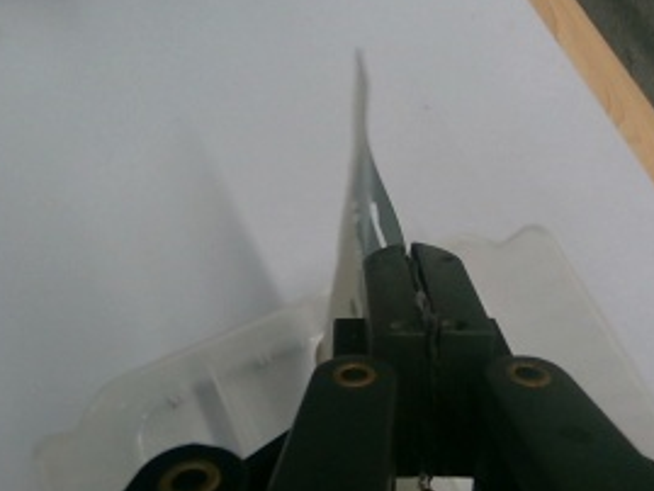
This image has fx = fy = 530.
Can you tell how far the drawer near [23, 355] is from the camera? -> I'd need a view that shows the drawer, and this one doesn't.
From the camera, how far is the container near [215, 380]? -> It's about 11.9 inches away.
